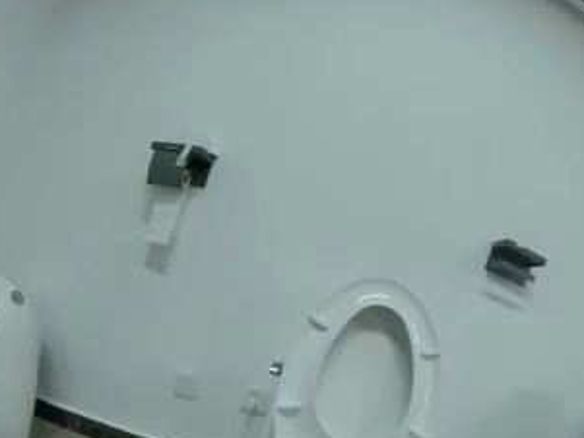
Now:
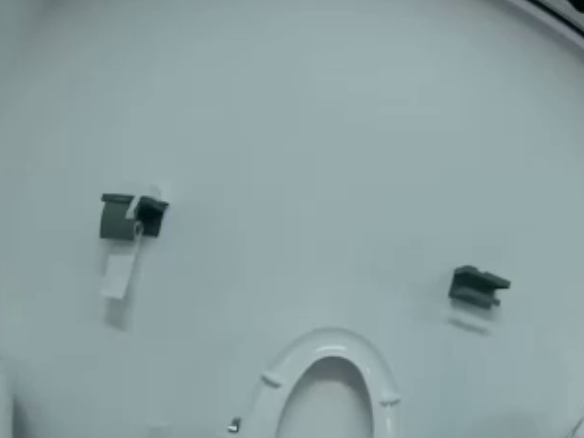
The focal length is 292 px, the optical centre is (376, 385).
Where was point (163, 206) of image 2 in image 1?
[212, 158]
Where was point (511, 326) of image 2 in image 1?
[543, 303]
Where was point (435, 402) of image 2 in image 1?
[464, 370]
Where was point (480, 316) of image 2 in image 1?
[513, 292]
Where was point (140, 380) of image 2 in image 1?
[175, 328]
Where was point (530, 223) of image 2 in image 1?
[568, 205]
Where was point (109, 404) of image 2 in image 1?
[140, 350]
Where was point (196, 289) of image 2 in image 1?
[239, 240]
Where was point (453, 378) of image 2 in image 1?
[483, 349]
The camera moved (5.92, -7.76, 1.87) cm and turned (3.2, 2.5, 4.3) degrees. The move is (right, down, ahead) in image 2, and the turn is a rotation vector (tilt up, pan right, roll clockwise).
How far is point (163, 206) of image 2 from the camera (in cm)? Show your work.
Same point in image 1: (212, 158)
Lens distortion: too large to triangulate
Depth ≈ 70.2 cm
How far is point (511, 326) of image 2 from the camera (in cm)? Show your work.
Same point in image 1: (543, 303)
Lens distortion: too large to triangulate
Depth ≈ 103.6 cm
